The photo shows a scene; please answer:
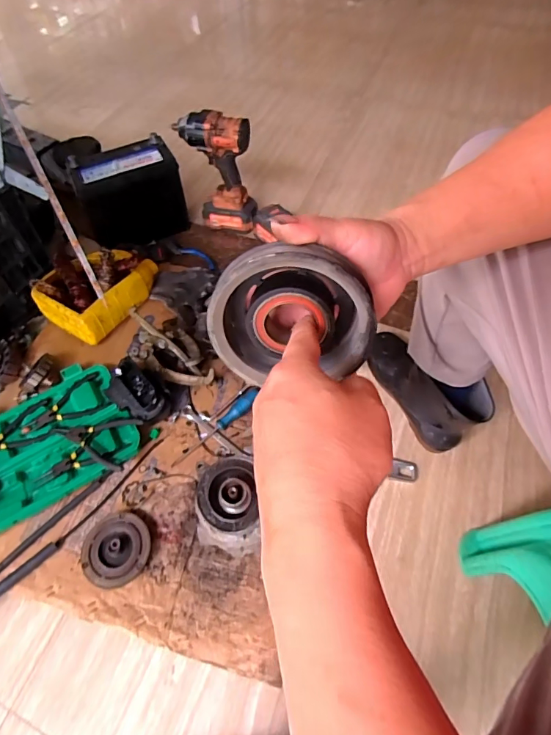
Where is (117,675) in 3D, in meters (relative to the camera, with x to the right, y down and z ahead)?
(-0.220, 0.422, 0.613)

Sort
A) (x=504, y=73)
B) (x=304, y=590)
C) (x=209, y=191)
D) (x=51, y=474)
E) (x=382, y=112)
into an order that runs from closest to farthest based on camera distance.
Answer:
(x=304, y=590) < (x=51, y=474) < (x=209, y=191) < (x=382, y=112) < (x=504, y=73)

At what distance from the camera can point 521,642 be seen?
0.64 metres

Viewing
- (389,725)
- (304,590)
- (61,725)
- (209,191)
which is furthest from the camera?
(209,191)

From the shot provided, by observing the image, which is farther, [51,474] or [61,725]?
[51,474]

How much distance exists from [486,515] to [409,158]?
1.05m

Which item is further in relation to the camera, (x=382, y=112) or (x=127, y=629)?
(x=382, y=112)

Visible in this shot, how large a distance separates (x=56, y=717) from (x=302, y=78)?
1883mm

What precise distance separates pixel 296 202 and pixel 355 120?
53.6 centimetres

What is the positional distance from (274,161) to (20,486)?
1.08 metres

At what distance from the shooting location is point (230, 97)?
1488 mm

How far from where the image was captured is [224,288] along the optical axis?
27.7 cm

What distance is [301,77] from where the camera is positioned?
1.54 m

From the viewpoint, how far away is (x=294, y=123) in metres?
1.38

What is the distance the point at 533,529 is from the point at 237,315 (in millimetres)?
477

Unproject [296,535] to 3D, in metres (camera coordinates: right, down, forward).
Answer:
(0.008, 0.066, 0.178)

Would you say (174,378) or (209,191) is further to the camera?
(209,191)

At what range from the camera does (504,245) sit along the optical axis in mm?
346

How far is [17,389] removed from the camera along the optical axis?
31.86 inches

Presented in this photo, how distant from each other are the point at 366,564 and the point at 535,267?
336 millimetres

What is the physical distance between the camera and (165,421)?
31.10 inches

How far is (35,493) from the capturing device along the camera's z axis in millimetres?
714

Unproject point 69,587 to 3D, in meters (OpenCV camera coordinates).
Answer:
(-0.316, 0.332, 0.659)
